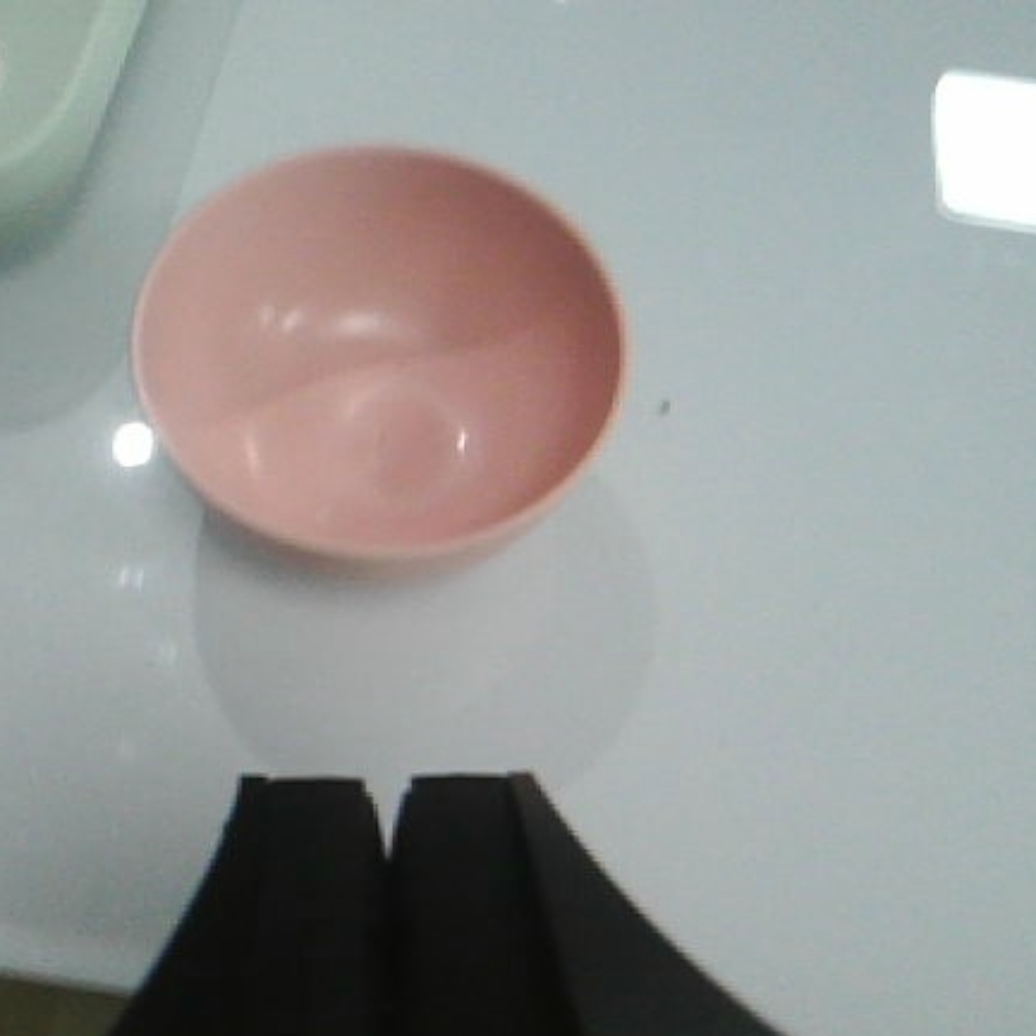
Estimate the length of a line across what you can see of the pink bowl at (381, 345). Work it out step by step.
Actual size ≈ 13.6 cm
Edge pixels: (135, 352), (625, 352)
Size in pixels = 625 − 135 = 490 px
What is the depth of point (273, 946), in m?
0.084
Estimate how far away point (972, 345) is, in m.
0.400
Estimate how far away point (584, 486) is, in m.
0.368
